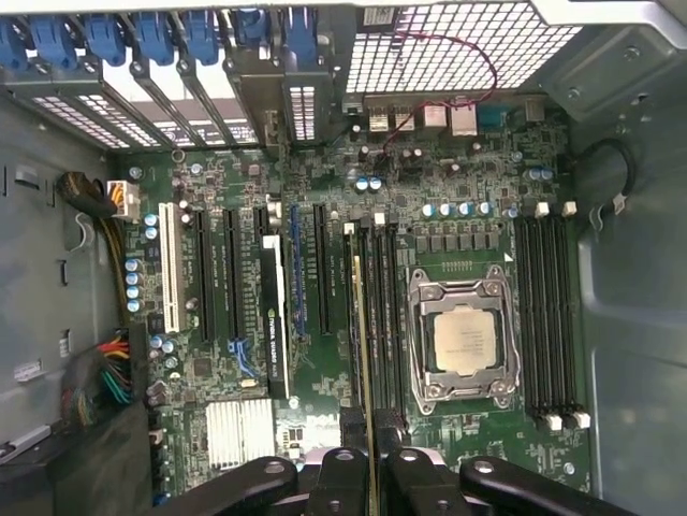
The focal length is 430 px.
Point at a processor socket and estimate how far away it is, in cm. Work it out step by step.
Position in the image: (462, 338)
Edges: (458, 280), (468, 398)
Apparent span = sqrt((468 - 458)^2 + (398 - 280)^2) = 118 px
True span ≈ 8.4 cm
Distance = focal length * true span / apparent span = 430 * 8.4 / 118 = 30.6 cm
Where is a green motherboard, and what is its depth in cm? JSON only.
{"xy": [449, 196], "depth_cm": 30.5}
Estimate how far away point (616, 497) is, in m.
0.291
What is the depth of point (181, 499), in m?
0.090
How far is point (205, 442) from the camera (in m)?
0.292
